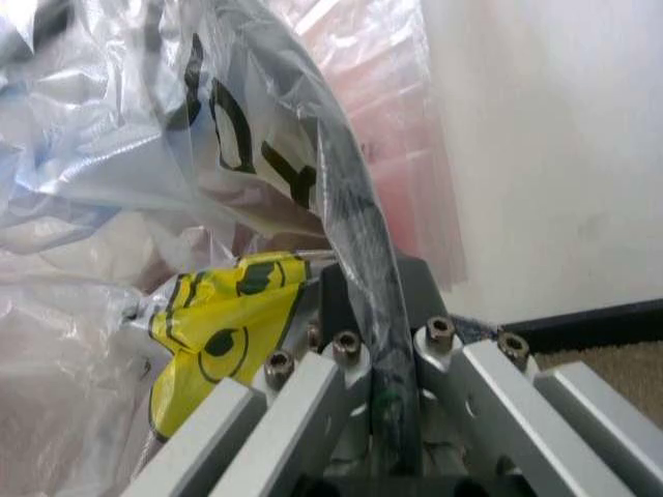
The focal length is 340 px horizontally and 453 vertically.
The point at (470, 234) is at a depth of 0.402 m.
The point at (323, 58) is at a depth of 0.275 m.
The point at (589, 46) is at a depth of 0.304 m.
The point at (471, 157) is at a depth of 0.362 m.
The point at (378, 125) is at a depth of 0.273 m.
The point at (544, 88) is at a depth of 0.324 m.
